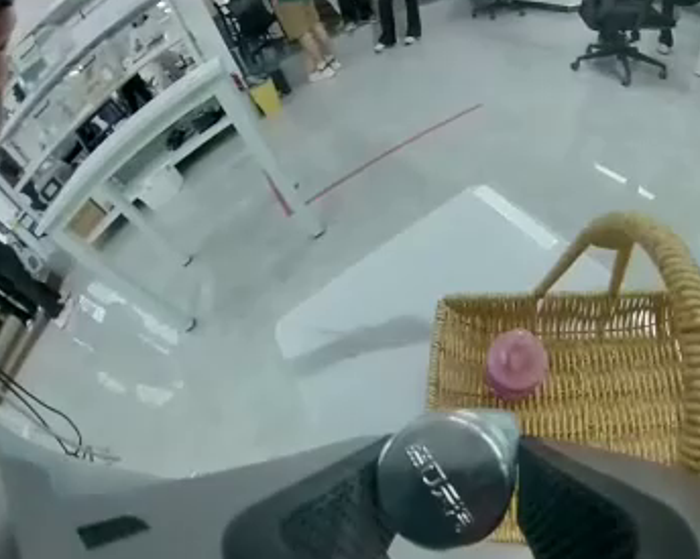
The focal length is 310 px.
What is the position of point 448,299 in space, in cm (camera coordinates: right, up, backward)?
(6.9, -1.4, -21.0)

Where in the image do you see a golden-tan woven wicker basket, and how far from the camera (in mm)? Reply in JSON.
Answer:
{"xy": [625, 370], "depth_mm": 145}

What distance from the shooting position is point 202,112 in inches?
110.15

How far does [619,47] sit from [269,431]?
2.842 m

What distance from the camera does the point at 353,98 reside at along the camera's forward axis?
2251 millimetres

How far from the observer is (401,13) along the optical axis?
2772mm

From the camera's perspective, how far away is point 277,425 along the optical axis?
0.979m

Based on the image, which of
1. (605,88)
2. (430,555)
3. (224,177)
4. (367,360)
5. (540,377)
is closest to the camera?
(540,377)

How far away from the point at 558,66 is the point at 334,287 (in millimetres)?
2326

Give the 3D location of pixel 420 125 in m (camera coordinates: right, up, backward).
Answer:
(0.355, 0.894, -1.637)

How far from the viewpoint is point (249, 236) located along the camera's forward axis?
1.654m

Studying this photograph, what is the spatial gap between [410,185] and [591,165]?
819 mm

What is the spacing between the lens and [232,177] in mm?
2209

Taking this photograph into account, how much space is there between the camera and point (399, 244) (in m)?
0.561

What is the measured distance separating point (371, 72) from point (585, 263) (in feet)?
9.314

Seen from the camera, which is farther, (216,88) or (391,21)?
(391,21)

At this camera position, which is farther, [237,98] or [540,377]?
[237,98]

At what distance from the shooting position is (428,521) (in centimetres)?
7.2
